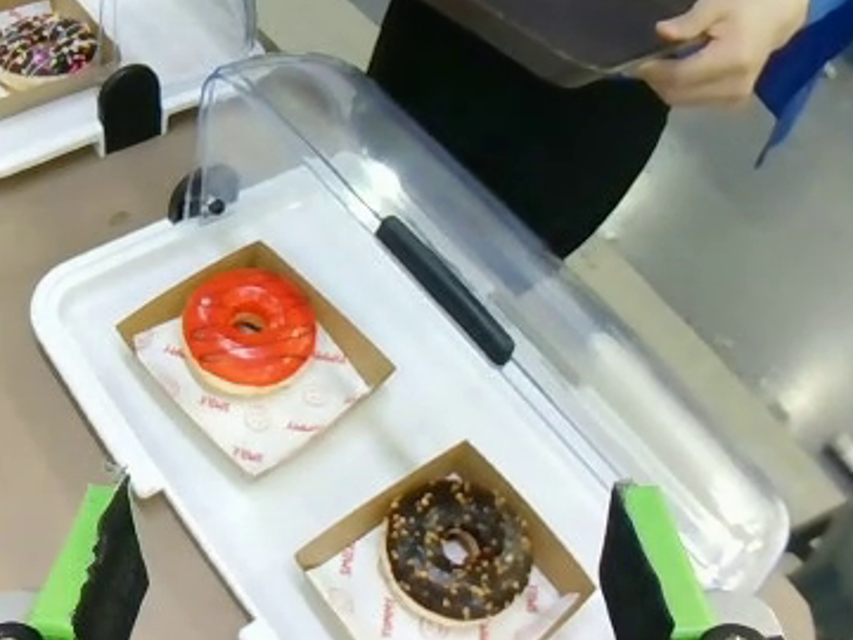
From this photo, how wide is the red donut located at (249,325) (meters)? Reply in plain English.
The span of the red donut located at (249,325) from edge to edge is 0.087m.
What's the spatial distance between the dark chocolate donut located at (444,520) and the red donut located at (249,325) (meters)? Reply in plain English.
The vector from the dark chocolate donut located at (444,520) to the red donut located at (249,325) has a length of 0.181m.
